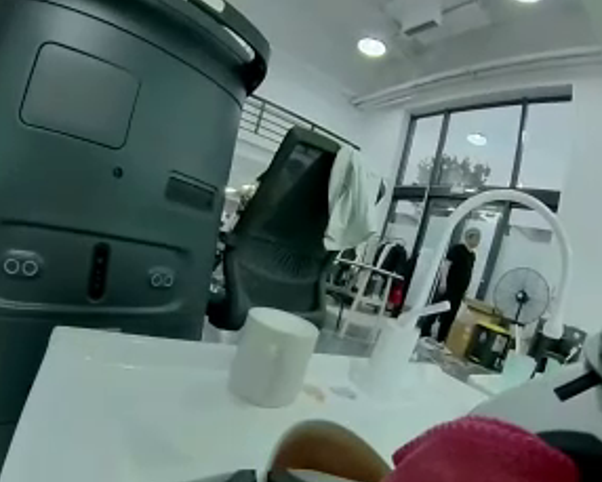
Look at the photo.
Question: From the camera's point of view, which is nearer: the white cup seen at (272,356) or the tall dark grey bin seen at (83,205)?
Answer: The white cup.

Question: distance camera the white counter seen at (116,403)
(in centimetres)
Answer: Approximately 21.4 cm.

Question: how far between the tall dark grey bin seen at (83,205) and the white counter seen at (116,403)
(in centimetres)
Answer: Approximately 31.9 cm.

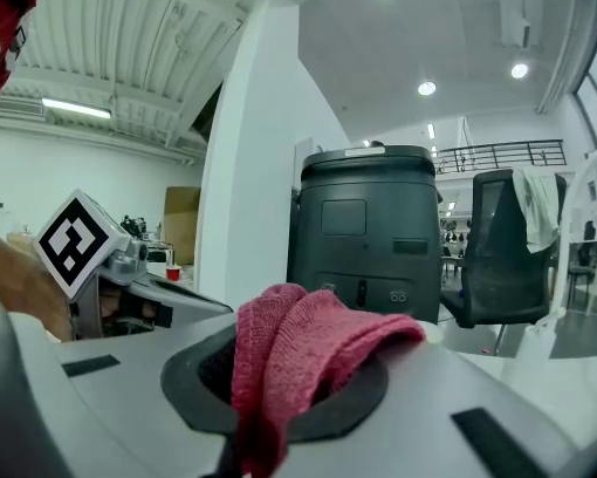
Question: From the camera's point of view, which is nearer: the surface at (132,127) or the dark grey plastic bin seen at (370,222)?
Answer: The dark grey plastic bin seen at (370,222).

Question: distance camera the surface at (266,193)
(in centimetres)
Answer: Approximately 54.9 cm.

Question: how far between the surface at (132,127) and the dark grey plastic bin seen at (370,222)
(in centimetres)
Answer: Approximately 405.3 cm.

